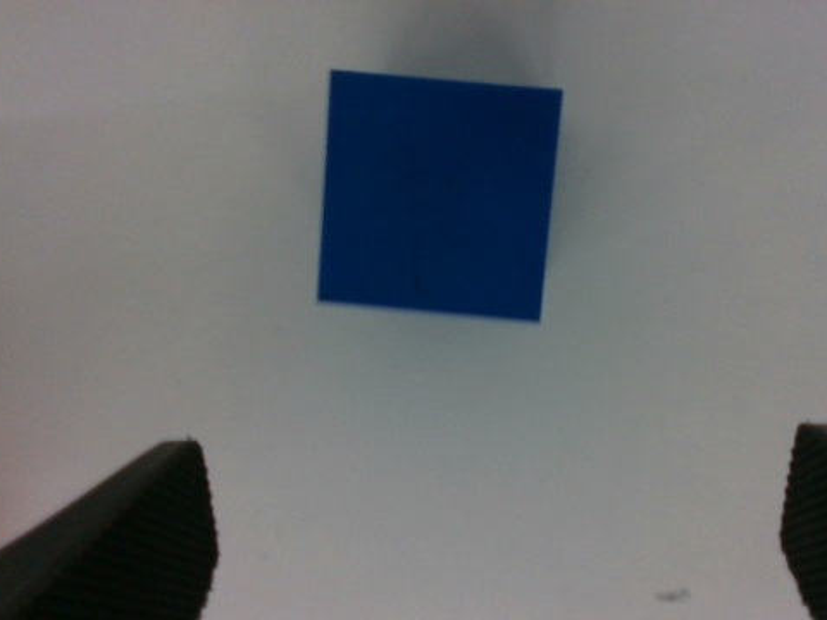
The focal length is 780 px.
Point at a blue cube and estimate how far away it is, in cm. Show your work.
Pixel: (441, 145)
Edges: (426, 309), (446, 81)
Size in pixels = √((446 - 426)² + (309 - 81)²) = 229 px
True size ≈ 5.2 cm
Distance = focal length · true size / size in pixels = 780 · 5.2 / 229 = 17.7 cm
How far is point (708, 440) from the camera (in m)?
0.221
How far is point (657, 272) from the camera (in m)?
0.215
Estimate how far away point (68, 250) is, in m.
0.217
